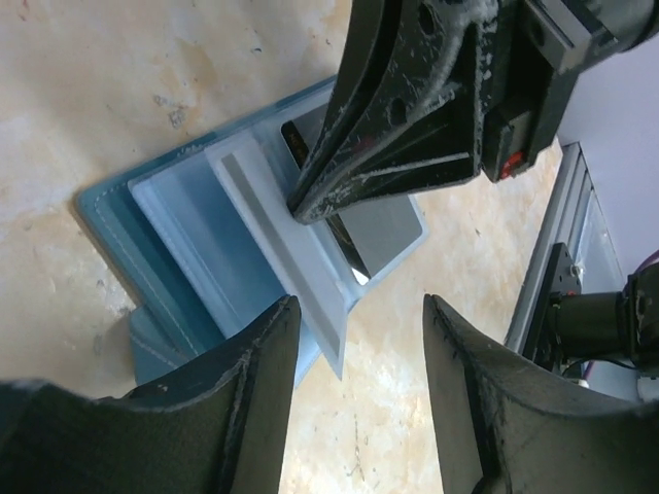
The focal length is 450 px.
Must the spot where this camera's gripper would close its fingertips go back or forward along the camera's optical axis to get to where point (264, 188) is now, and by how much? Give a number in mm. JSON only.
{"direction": "forward", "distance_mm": 27}

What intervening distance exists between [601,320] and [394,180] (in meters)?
0.29

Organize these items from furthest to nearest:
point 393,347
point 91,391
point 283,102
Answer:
point 393,347 > point 283,102 > point 91,391

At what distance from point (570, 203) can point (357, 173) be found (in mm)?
465

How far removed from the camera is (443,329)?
0.11 m

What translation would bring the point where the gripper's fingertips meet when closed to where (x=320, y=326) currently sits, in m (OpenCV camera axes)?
(-0.013, 0.011, 0.022)

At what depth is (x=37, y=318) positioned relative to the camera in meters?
0.13

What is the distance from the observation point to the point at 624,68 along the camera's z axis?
51.8 centimetres

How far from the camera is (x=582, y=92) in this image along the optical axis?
1.833 feet

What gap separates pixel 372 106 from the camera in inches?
5.68

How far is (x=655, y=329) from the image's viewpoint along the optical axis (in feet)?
1.05

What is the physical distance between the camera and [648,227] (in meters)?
0.62

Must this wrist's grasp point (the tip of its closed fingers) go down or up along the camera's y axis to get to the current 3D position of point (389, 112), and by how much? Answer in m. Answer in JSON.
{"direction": "up", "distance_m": 0.062}

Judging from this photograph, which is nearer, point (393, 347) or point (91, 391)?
point (91, 391)

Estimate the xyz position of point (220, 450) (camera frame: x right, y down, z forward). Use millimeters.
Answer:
(-16, 30, 66)

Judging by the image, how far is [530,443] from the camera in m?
0.05

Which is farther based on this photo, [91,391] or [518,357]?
[91,391]

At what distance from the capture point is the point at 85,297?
0.14m

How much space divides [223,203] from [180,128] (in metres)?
0.04

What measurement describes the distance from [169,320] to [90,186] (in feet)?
0.16

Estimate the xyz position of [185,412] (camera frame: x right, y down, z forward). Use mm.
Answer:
(-17, 20, 54)

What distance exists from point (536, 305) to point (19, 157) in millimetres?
389

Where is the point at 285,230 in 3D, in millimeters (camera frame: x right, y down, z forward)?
(-17, -7, 181)

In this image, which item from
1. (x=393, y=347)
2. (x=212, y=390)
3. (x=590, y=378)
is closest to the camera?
(x=212, y=390)

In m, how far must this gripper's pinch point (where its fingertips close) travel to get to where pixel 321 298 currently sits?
0.04

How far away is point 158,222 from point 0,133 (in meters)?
0.05

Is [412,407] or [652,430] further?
[412,407]
